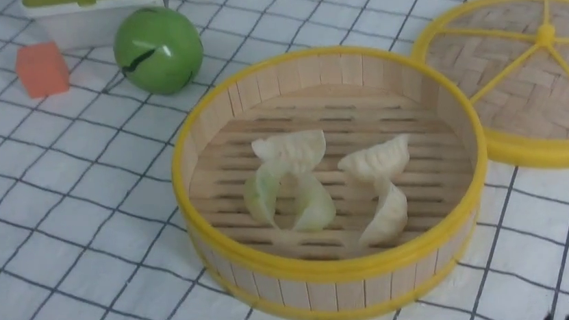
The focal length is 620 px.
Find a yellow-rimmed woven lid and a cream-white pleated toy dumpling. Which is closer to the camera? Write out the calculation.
Yellow-rimmed woven lid: at (561, 70), depth ≈ 50.6 cm
Cream-white pleated toy dumpling: at (378, 162), depth ≈ 44.2 cm
Depths: 44.2 < 50.6
Closer: cream-white pleated toy dumpling
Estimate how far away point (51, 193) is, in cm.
50.8
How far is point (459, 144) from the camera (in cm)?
45.7
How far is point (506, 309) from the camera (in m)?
0.41
